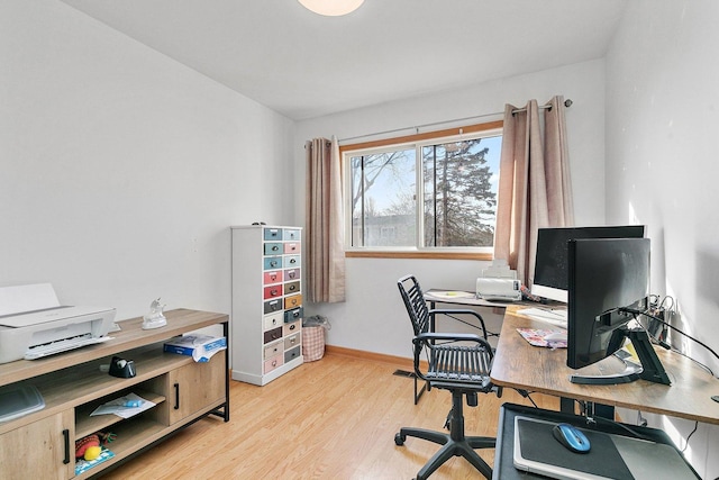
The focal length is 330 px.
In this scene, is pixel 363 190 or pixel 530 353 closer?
pixel 530 353

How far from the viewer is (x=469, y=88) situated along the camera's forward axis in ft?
9.50

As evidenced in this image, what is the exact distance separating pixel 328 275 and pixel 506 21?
2.52 metres

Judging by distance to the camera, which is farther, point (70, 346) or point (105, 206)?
point (105, 206)

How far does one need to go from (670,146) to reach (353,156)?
260cm

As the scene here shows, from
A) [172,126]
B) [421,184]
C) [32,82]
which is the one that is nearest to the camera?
[32,82]

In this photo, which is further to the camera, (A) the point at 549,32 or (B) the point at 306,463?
(A) the point at 549,32

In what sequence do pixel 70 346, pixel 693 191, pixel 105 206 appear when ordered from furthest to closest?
pixel 105 206 > pixel 70 346 > pixel 693 191

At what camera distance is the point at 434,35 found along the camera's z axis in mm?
2164

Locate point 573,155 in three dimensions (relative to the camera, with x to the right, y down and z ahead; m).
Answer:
(1.67, -0.66, 2.55)

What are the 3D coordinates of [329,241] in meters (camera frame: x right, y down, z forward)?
(-0.31, 0.01, 3.39)

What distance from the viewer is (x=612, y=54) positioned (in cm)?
223

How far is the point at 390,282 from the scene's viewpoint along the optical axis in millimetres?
3234

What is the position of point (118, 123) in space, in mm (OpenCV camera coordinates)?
(-1552, -753, 2109)

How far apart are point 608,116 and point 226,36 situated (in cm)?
272

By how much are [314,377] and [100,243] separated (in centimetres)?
190

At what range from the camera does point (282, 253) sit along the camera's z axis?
2977 mm

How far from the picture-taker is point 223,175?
287cm

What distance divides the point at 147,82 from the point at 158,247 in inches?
45.5

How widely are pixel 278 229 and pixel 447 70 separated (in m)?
1.94

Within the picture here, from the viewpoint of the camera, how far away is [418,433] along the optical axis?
73.7 inches

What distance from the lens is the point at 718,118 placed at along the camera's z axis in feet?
3.37

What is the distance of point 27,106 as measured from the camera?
1721 mm
